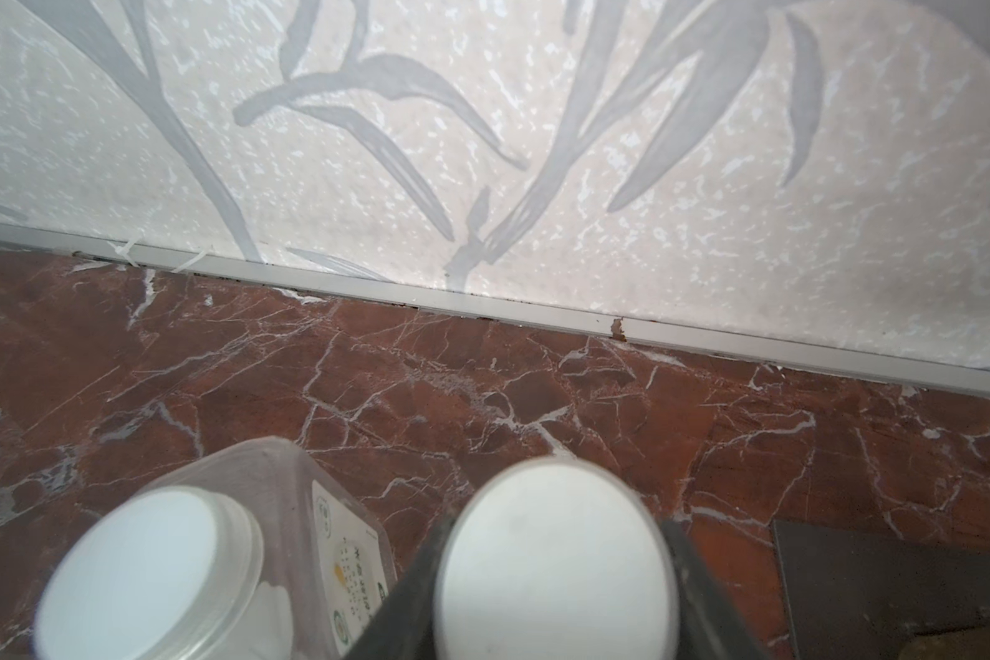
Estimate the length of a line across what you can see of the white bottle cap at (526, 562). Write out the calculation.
Physical span ~ 3.8 cm
Edge pixels: (441, 562), (670, 562)
Span in pixels = 670 - 441 = 229 px
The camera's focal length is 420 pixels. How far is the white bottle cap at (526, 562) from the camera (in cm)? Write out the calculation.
Depth = focal length * physical span / span in pixels = 420 * 3.8 / 229 = 7.0 cm
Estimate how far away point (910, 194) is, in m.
0.27
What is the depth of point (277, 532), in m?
0.13
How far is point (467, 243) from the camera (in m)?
0.36
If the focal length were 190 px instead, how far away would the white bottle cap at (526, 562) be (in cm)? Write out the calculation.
Depth = focal length * physical span / span in pixels = 190 * 3.8 / 229 = 3.2 cm
